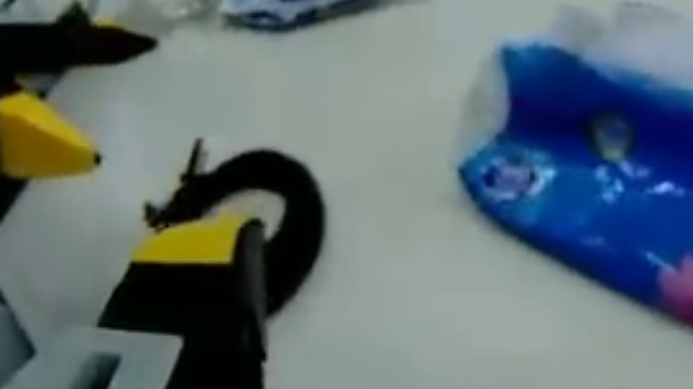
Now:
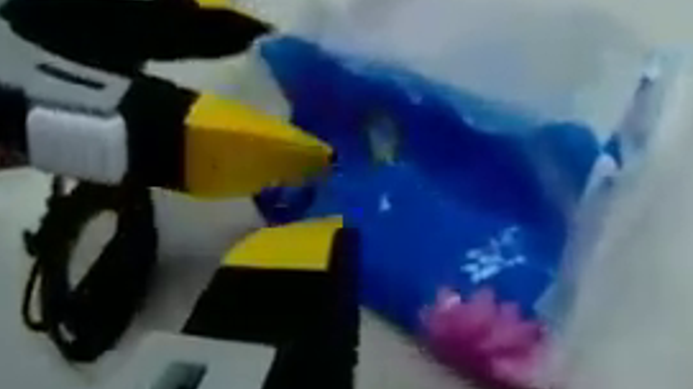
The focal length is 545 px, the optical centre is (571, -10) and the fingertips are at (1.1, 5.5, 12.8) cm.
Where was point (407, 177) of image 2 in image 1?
[637, 170]
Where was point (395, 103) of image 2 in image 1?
[640, 106]
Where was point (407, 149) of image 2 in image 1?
[639, 146]
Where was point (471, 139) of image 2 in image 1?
out of view
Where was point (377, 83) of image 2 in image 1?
[627, 89]
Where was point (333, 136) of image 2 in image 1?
[560, 135]
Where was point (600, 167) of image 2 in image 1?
out of view
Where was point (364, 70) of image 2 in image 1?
[617, 77]
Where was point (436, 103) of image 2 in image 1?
[685, 106]
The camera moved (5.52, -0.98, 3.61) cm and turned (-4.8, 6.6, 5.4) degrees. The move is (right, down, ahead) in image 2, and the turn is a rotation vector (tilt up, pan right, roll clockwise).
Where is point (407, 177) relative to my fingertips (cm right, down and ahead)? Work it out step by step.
Match in image 1: (637, 170)
Lens distortion: too large to triangulate
Depth by eye ≈ 15.0 cm
Right of the camera ≈ -4.9 cm
Down from the camera ≈ 5.6 cm
From the fingertips = (right, down, depth) − fingertips = (-4.9, 5.6, 15.0) − (1.1, 5.5, 12.8) = (-6.0, 0.1, 2.2) cm
Between the fingers? no
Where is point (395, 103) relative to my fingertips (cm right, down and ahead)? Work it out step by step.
Match in image 1: (640, 106)
Lens distortion: small
Corrected for the turn = (640, 106) rotated by (4.8, -6.6, -5.4) degrees = (585, 54)
Parallax in x = 585 − 395 = 190 px
Pixels from centre = 585 − 571 = 14 px
Depth = (focal length × move right − pixels from centre × move ahead) ÷ parallax = (545 × 5.52 − 14 × 3.61) ÷ 190 = (3008.4 − 50.54) ÷ 190 = 2957.86 ÷ 190 = 15.6 cm
Right of the camera ≈ -5.3 cm
Down from the camera ≈ 3.4 cm
From the fingertips = (right, down, depth) − fingertips = (-5.3, 3.4, 15.6) − (1.1, 5.5, 12.8) = (-6.4, -2.1, 2.8) cm
Between the fingers? no
